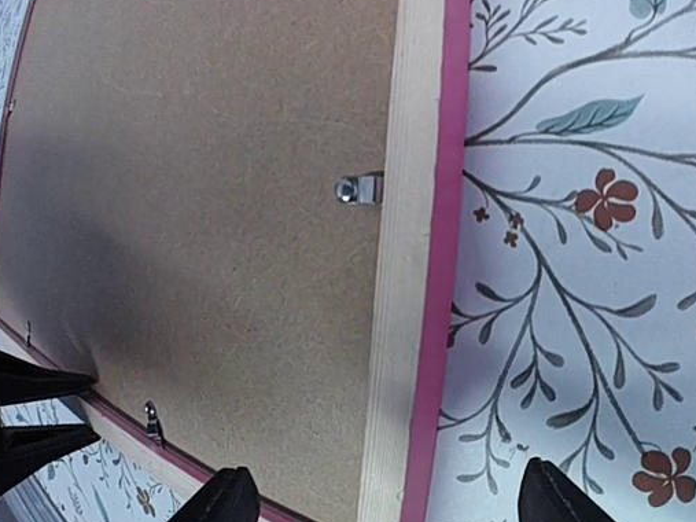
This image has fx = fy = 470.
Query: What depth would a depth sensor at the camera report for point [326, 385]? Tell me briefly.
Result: Approximately 14.0 centimetres.
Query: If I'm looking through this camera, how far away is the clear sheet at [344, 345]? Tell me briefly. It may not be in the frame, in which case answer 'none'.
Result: none
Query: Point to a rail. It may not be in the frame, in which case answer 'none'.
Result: [422, 129]
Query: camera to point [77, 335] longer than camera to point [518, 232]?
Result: yep
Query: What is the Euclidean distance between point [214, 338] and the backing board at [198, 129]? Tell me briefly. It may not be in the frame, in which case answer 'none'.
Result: Estimated: 8.1 centimetres.
